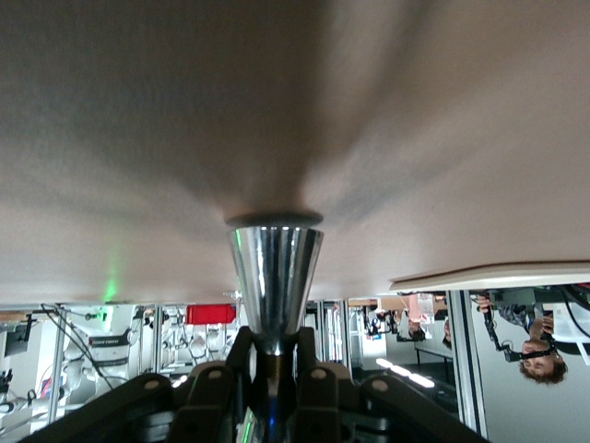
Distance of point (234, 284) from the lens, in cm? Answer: Close to 54.2 centimeters.
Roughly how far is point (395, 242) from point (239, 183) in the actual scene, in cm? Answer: They're about 13.1 centimeters apart.
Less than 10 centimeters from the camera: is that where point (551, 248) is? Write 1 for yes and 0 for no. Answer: 0
